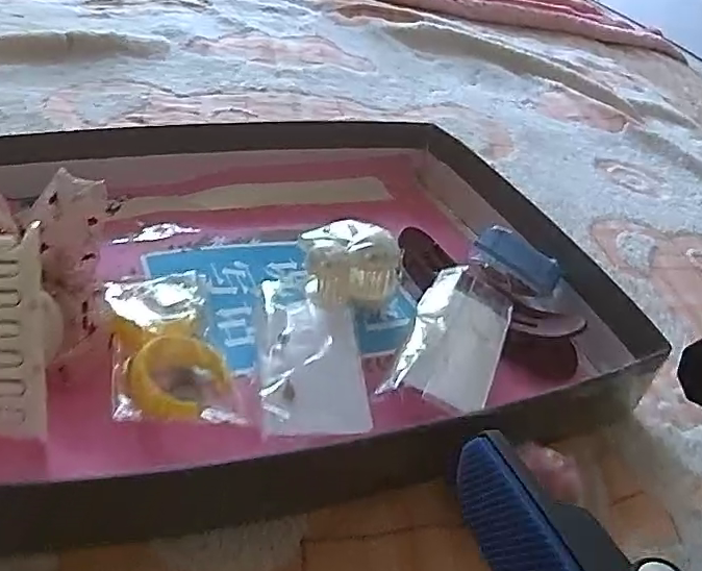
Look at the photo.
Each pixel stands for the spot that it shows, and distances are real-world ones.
Now find how far the point at (246, 174) is from the point at (291, 370). Roughly is fine. Reply in plain English.

It comes to 17 cm.

How far from the camera would you say the point at (246, 174) is? Roughly is fine. Reply in plain English.

The depth is 37 cm.

Next: the point at (291, 370) or the point at (258, 471), which is closer to the camera? Reply in plain English.

Looks like the point at (258, 471).

The point at (573, 468) — depth? Roughly is fine. Reply in plain English.

The point at (573, 468) sits about 21 cm away.

For this image, determine the depth of the point at (324, 437). Roughly is fine. Reply in plain English.

Depth: 22 cm.

How far off is the point at (285, 360) from whoever took this picture? Roughly is fine. Reply in plain English.

24 cm.

Looking at this photo, what's the depth of the point at (648, 406)? Roughly is fine. Reply in plain English.

It's 29 cm away.

